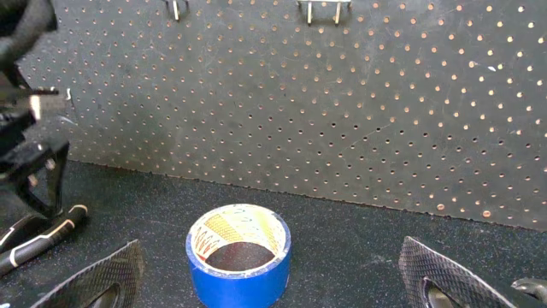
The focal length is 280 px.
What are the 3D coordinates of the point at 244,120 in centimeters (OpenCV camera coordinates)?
(-3.4, -4.6, 35.6)

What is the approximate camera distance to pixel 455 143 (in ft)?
1.014

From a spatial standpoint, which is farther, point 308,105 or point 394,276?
point 308,105

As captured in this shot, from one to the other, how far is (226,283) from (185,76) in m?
0.250

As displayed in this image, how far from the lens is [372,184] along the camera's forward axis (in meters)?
0.350

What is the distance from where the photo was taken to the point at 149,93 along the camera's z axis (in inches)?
14.61

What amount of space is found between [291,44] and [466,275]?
0.283m

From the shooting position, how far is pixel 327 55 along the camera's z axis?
0.303 m

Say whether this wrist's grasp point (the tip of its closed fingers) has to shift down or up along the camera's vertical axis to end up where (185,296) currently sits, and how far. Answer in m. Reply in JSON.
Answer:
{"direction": "down", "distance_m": 0.095}

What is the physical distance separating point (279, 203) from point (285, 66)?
0.171 meters

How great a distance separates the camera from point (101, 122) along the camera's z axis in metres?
0.407

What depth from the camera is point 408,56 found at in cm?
28.6

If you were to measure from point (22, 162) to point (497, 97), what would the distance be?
438 millimetres

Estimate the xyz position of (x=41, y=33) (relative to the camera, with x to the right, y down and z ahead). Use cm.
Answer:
(-18.4, -9.8, 22.2)

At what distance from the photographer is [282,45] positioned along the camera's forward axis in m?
0.310

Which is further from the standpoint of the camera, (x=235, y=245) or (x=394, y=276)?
(x=235, y=245)

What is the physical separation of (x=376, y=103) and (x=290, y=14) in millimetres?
135

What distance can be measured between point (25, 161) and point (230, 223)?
7.08 inches

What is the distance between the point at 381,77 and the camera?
0.982 ft

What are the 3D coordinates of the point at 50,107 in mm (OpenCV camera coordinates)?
(-238, -53, 299)

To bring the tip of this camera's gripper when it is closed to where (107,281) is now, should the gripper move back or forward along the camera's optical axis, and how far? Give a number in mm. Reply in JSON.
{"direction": "back", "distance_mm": 23}

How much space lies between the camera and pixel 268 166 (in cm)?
37.4

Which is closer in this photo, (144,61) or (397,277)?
(397,277)

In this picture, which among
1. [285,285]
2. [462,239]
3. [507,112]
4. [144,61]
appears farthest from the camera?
[144,61]

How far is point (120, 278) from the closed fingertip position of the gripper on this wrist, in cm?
4.9

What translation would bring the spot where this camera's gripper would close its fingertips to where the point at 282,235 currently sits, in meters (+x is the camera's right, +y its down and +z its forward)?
(0.009, 0.041, 0.156)

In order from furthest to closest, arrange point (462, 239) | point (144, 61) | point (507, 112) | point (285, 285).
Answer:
point (144, 61) > point (462, 239) > point (507, 112) > point (285, 285)
